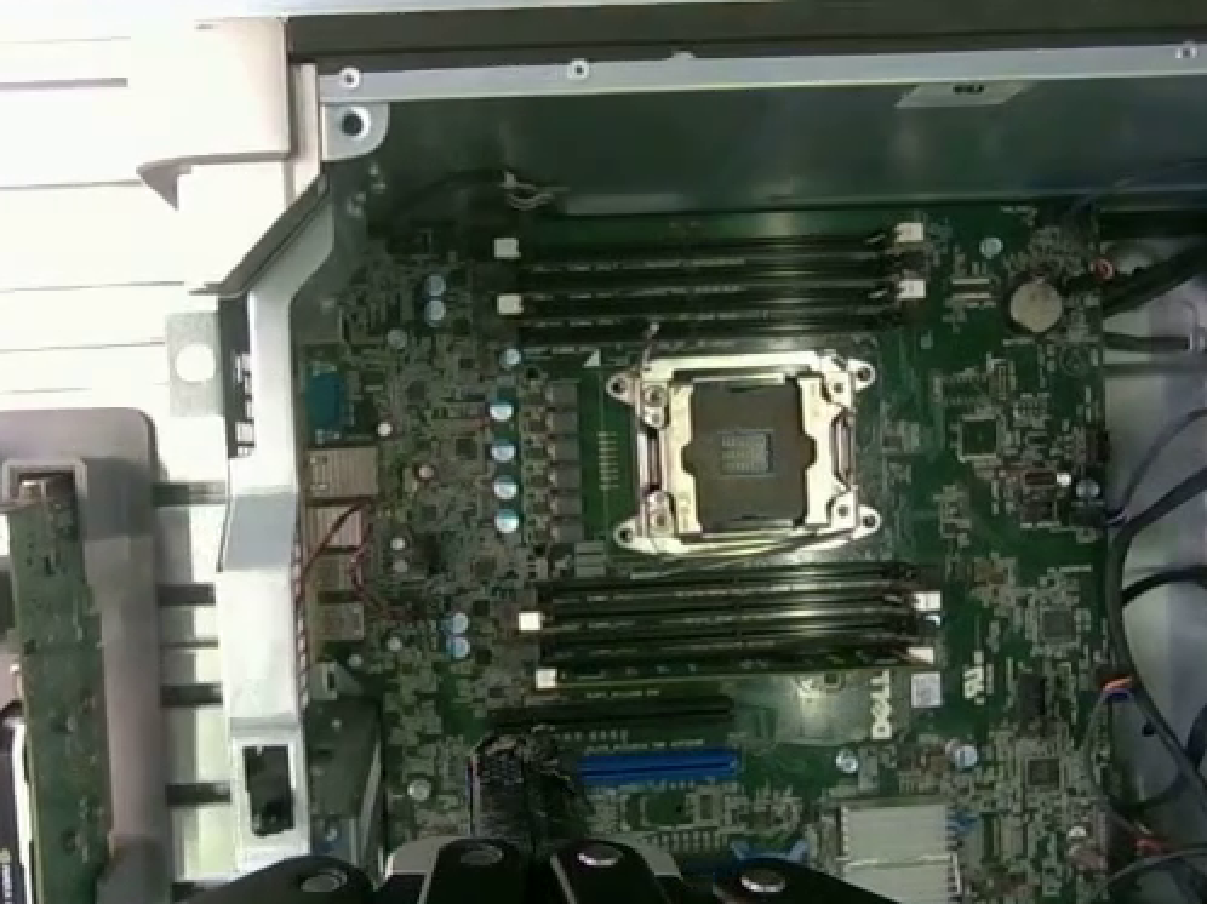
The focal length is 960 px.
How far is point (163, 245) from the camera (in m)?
0.37
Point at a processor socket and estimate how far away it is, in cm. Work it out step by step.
Pixel: (747, 466)
Edges: (639, 457), (852, 448)
Size in pixels = √((852 - 639)² + (457 - 448)²) = 213 px
Actual size ≈ 8.1 cm
Depth = focal length × actual size / size in pixels = 960 × 8.1 / 213 = 36.5 cm
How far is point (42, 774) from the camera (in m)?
0.30
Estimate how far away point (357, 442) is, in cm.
35.3
